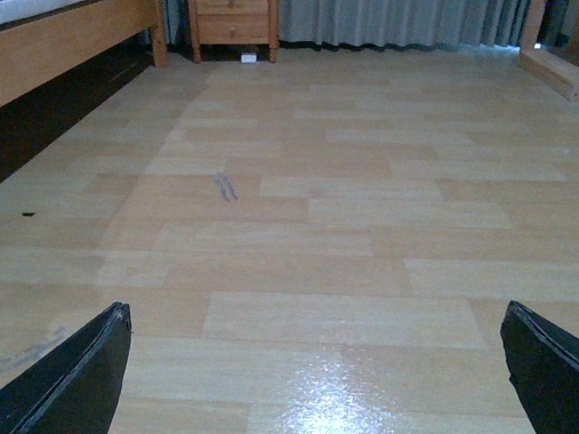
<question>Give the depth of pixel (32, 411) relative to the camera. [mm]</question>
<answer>69 millimetres</answer>
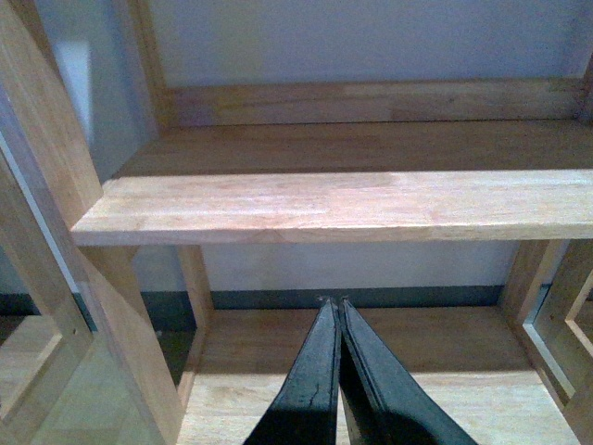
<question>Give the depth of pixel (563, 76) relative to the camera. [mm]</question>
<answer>542 millimetres</answer>
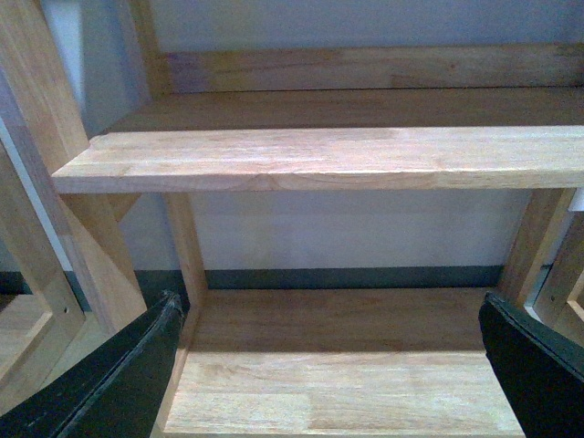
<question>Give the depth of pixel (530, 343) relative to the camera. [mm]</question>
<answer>79 millimetres</answer>
